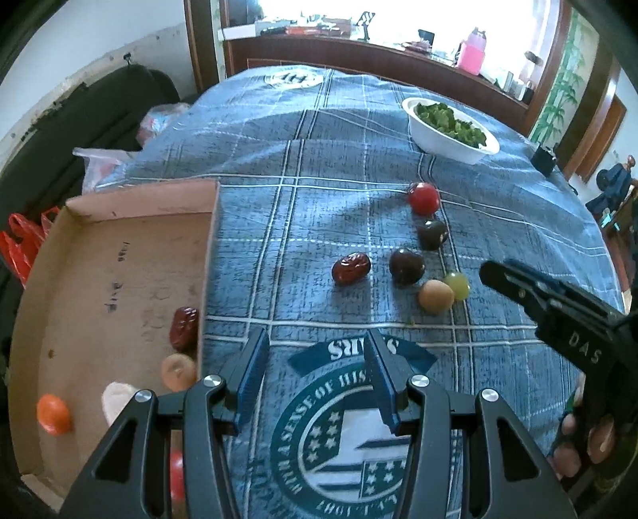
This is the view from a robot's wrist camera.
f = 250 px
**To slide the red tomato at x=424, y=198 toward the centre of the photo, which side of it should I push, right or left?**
Right.

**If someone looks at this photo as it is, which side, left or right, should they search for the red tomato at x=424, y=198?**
Right.

